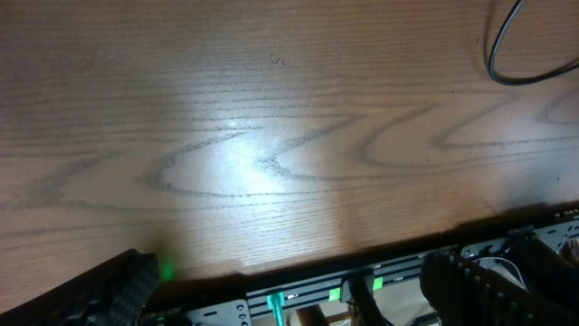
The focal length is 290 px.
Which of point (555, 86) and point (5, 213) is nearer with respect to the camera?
point (5, 213)

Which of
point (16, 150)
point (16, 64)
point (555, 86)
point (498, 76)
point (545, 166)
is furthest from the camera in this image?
point (545, 166)

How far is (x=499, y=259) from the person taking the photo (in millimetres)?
435

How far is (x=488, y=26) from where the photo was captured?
27.2 centimetres

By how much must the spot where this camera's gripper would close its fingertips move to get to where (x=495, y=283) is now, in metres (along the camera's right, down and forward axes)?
(0.049, -0.005, -0.027)

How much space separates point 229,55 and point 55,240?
24.4 cm

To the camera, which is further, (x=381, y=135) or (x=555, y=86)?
(x=555, y=86)

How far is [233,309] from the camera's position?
352 mm

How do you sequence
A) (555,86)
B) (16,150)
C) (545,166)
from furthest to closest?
(545,166) → (555,86) → (16,150)

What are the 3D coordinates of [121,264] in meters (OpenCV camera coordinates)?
(-0.046, 0.027, 0.078)

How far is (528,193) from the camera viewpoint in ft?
1.383

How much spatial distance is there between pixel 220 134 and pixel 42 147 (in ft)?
0.463

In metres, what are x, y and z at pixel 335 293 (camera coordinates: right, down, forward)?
(0.059, 0.178, 0.400)

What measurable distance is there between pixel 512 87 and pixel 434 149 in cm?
10.3

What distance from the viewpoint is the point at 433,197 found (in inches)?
14.83

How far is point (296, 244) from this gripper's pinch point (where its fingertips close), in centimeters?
27.4

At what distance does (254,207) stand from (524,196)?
393mm

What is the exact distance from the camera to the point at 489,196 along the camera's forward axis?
1.324 ft

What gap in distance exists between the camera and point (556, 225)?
1.432 ft

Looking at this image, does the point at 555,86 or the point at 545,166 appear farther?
the point at 545,166

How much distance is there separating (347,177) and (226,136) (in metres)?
0.140

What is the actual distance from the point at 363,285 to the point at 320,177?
17.8 cm

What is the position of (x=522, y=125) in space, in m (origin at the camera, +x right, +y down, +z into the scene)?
(0.276, -0.046, 0.348)

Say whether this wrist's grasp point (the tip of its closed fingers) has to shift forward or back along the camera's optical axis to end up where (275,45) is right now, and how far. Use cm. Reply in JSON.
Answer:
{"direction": "forward", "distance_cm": 14.2}

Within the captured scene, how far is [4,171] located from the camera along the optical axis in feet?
0.777

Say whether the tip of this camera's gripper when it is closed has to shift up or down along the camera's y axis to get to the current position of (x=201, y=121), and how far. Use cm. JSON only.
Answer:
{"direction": "up", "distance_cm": 7.0}

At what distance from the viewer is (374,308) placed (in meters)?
0.363
